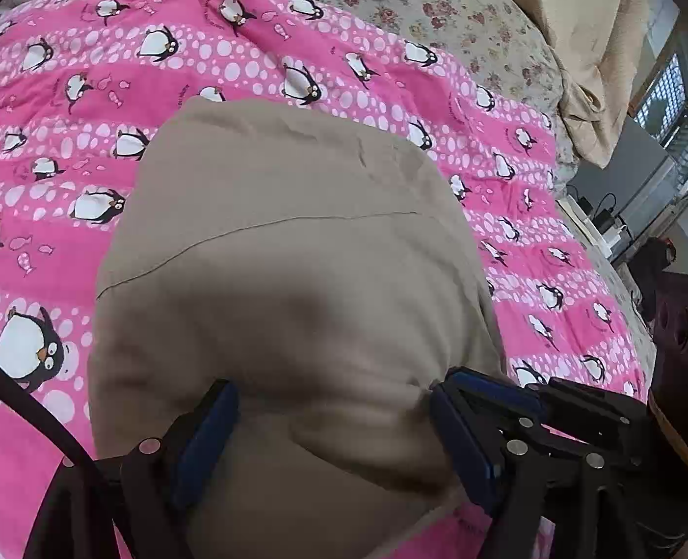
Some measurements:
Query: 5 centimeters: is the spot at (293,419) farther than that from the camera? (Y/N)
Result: Y.
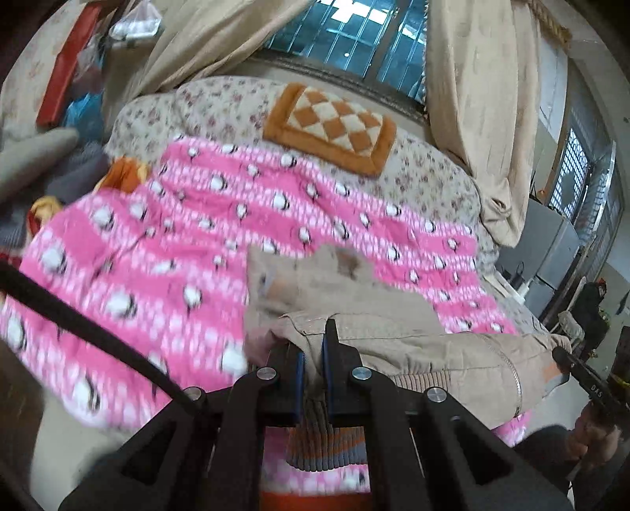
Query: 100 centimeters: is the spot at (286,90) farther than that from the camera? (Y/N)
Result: N.
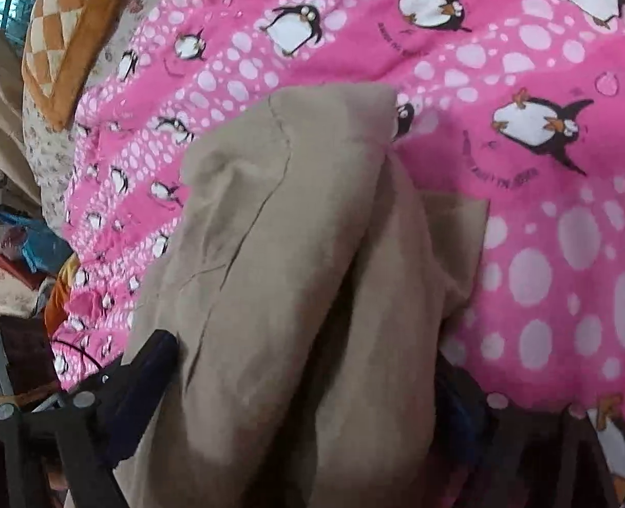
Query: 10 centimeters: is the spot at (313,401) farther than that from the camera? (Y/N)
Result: N.
